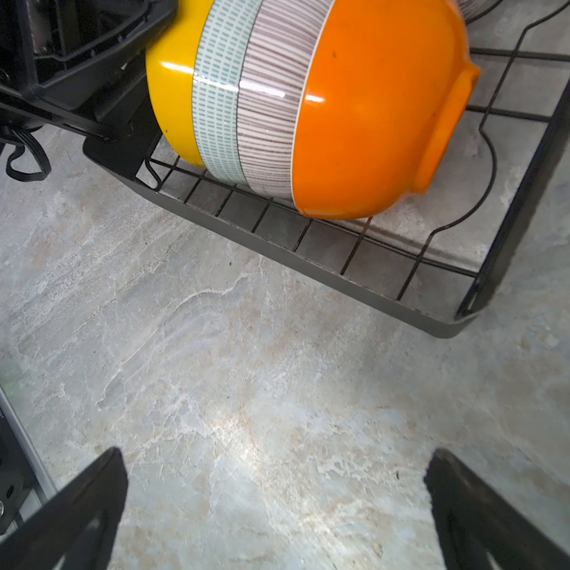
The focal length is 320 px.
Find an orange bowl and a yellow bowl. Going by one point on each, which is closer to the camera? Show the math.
Orange bowl: at (393, 76), depth ≈ 13.3 cm
Yellow bowl: at (172, 52), depth ≈ 16.0 cm
Depths: 13.3 < 16.0
Answer: orange bowl
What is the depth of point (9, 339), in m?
0.348
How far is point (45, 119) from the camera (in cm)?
18.9
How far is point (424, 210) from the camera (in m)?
0.211
